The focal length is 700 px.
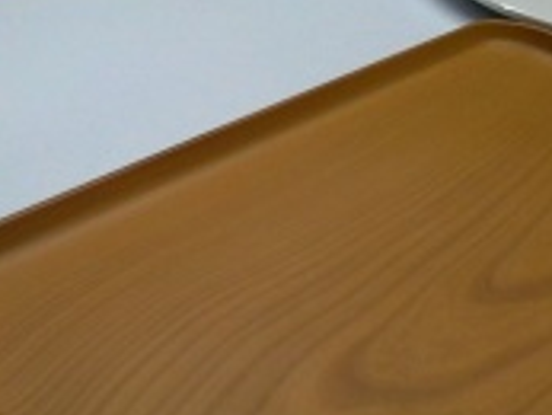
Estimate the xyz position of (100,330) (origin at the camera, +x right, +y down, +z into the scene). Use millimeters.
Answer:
(-57, 40, 220)

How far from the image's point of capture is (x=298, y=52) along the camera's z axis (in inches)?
15.71

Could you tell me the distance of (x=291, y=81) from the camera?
0.372 metres

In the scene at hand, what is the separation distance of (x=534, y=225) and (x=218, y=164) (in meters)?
0.130

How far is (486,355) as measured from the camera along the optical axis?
0.787 feet

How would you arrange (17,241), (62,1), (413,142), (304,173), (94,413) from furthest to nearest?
(62,1), (413,142), (304,173), (17,241), (94,413)

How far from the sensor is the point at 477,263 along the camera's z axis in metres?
0.275

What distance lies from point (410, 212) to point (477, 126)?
0.275ft

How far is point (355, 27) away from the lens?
1.434 feet

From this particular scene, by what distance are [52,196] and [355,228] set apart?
118 mm

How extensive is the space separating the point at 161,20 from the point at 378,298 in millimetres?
237

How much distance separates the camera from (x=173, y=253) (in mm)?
253

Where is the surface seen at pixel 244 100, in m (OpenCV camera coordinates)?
(-0.017, -0.054, 0.351)

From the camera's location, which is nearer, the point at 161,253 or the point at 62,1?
the point at 161,253

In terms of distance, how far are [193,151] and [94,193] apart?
1.97 inches

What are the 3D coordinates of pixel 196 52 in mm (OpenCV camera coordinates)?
(-45, -86, 383)

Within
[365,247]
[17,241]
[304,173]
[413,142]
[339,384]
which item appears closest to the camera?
[339,384]

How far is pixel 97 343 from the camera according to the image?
21.6 cm

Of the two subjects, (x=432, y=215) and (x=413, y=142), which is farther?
(x=413, y=142)

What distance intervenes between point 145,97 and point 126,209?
0.091m

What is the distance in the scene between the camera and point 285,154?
0.312 metres

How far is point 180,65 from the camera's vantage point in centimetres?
37.0
